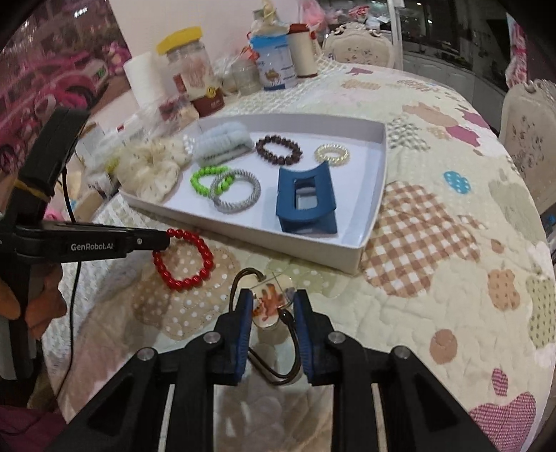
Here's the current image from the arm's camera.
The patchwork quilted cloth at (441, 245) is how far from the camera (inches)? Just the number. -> 6.1
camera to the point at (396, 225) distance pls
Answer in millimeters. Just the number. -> 177
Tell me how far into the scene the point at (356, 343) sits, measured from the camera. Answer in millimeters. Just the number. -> 72
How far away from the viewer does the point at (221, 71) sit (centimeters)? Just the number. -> 54.0
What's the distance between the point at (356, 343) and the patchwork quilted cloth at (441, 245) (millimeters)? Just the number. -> 143
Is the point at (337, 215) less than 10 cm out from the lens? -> no
